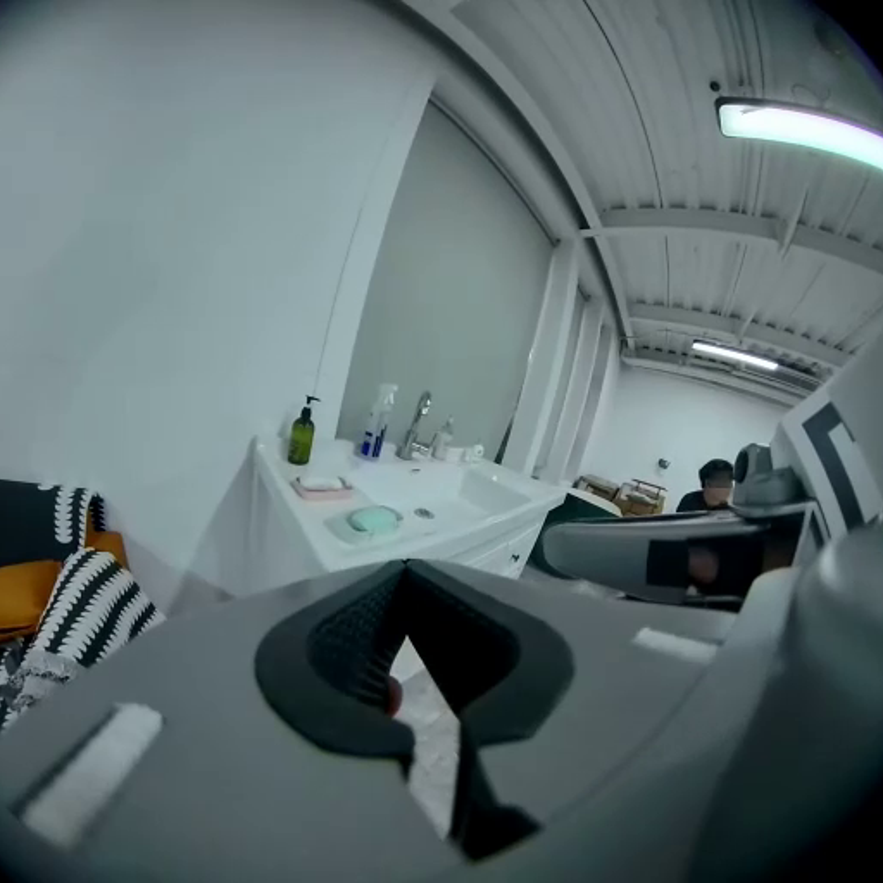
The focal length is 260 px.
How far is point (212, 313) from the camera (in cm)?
49.6
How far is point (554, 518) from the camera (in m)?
1.682
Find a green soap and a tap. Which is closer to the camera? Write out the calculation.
Green soap: pixel (375, 519), depth ~ 45.0 cm
Tap: pixel (409, 445), depth ~ 92.3 cm
Comparison: 45.0 < 92.3
Closer to the camera: green soap
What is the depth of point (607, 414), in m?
4.142
